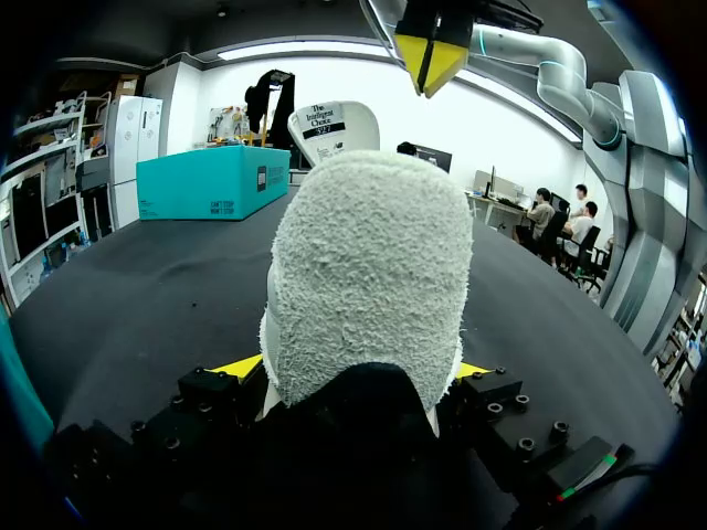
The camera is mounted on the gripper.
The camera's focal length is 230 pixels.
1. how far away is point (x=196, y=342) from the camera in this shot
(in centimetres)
Along the camera's viewing axis, point (x=196, y=342) is 13.2 centimetres out.
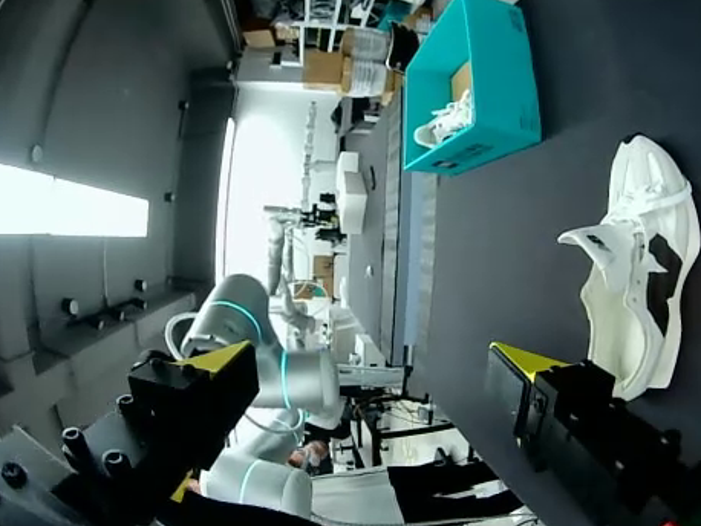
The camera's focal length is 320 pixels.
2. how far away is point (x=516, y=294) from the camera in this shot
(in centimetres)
Along the camera's viewing axis, point (x=516, y=294) is 53.4 centimetres out.
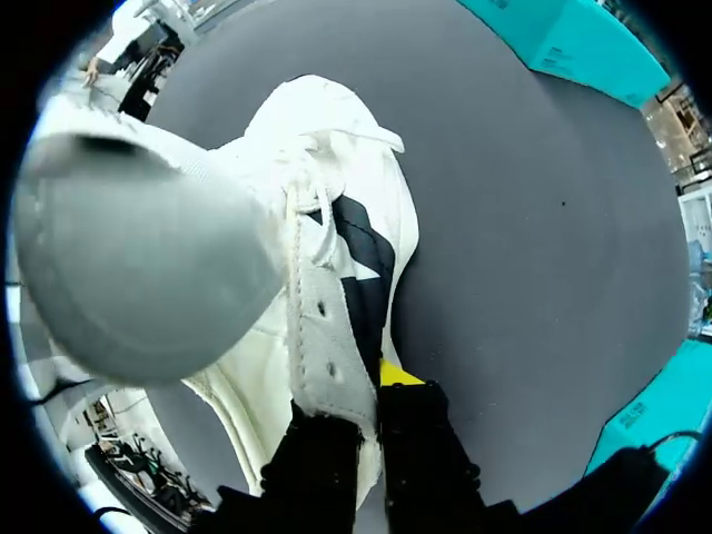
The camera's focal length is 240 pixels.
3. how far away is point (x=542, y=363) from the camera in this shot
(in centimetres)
Along the camera's viewing axis, point (x=542, y=363) is 14.2 centimetres out.
